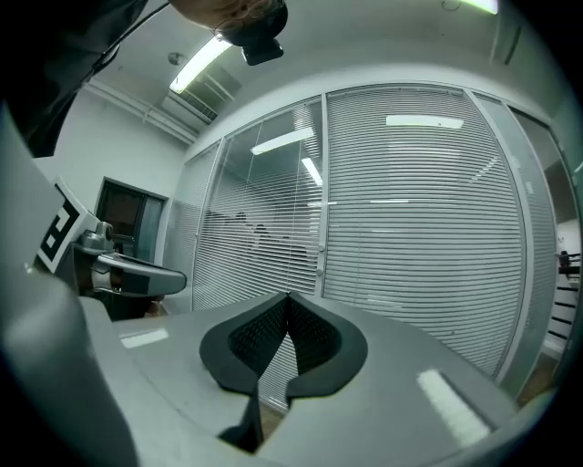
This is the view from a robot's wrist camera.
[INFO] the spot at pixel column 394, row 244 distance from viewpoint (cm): 47
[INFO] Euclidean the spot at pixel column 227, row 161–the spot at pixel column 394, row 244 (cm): 135
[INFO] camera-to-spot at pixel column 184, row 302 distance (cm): 104
